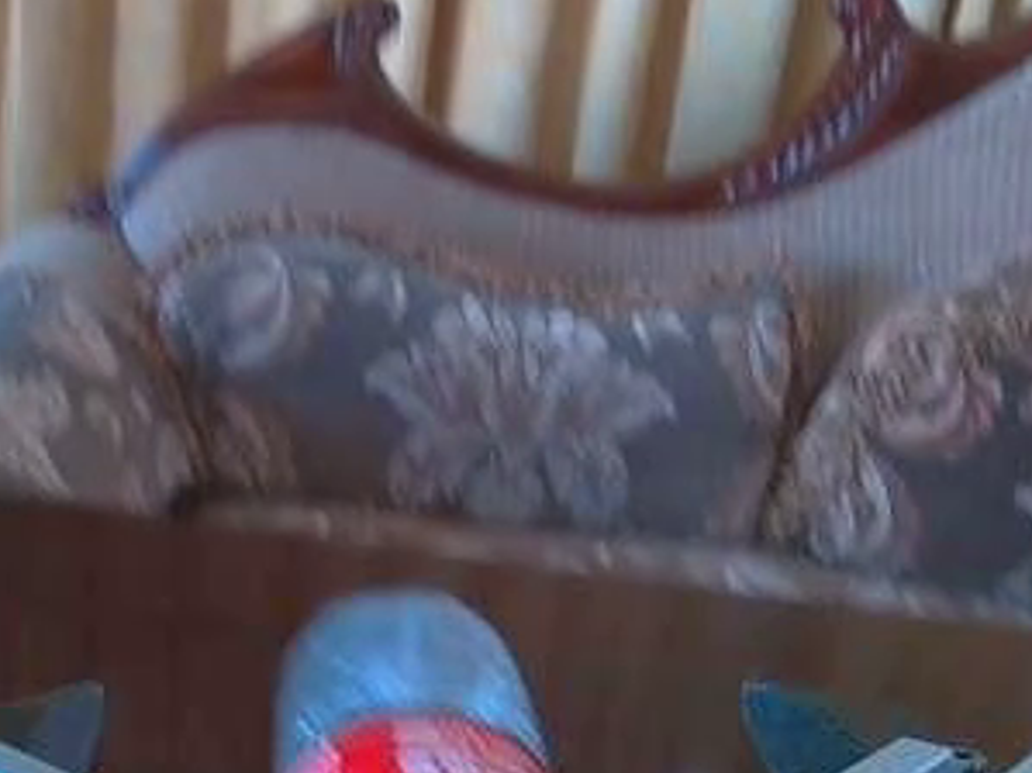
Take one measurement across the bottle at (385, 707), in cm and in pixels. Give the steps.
True size ≈ 6.3 cm
Edges: (277, 707), (533, 707)
Size in the image = 533 - 277 = 256 px
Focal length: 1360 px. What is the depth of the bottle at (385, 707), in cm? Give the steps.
Depth = focal length · true size / size in the image = 1360 · 6.3 / 256 = 33.5 cm
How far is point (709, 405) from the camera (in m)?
1.418
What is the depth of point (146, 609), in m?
0.449
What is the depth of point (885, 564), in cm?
137.5
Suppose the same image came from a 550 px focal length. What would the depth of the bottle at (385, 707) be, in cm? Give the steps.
Depth = focal length · true size / size in the image = 550 · 6.3 / 256 = 13.5 cm
